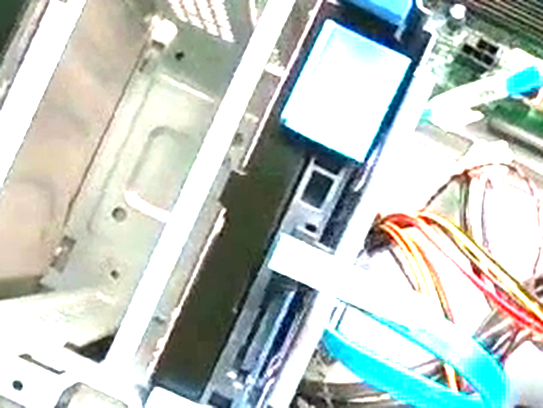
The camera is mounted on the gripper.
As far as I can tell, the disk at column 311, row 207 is 19.3 centimeters from the camera.
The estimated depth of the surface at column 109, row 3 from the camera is 28.1 centimeters.
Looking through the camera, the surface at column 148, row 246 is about 34.4 centimeters away.
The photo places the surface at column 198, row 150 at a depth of 34.6 centimeters.
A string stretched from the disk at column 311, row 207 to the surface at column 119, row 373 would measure 5.9 centimeters.
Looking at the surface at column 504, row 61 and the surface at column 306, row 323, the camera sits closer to the surface at column 306, row 323.
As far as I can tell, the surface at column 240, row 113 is 19.4 centimeters from the camera.
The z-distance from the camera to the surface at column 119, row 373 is 19.1 centimeters.
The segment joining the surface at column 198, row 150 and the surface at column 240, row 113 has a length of 15.4 centimeters.
